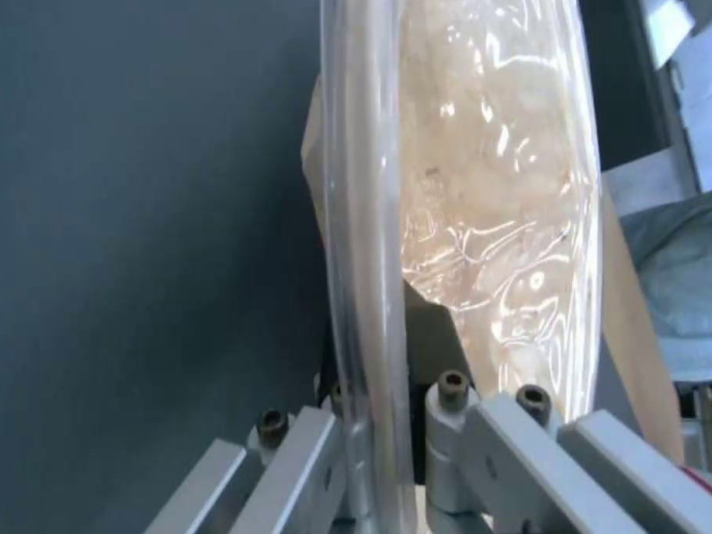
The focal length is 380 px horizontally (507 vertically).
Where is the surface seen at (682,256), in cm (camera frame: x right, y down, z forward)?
(87.4, -2.1, 102.0)

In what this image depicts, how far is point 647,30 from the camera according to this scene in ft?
1.29

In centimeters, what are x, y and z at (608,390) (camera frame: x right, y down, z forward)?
(29.0, 10.7, 43.5)

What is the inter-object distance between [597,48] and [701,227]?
0.91m

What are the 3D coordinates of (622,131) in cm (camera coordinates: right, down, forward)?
(31.9, -12.2, 45.5)

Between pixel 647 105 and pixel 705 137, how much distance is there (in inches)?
100.90

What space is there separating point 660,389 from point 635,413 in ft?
0.76

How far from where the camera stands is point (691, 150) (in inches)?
91.06

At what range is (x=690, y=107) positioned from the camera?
2.28m

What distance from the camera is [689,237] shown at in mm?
1026

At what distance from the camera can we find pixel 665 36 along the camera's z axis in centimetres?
42.6

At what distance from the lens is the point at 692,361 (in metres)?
0.97

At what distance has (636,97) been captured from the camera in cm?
42.3

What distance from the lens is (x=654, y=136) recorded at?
0.45 m

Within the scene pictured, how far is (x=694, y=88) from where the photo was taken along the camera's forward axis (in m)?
2.26
